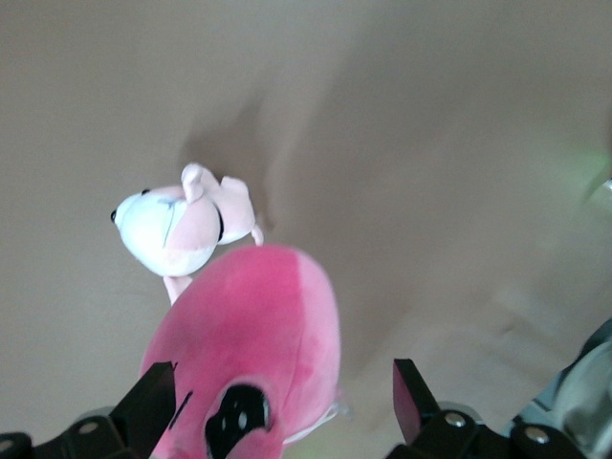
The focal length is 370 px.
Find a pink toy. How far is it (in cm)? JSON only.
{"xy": [250, 337], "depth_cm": 18.5}
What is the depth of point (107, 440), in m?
0.10
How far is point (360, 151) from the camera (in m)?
0.53
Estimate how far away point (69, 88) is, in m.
0.48
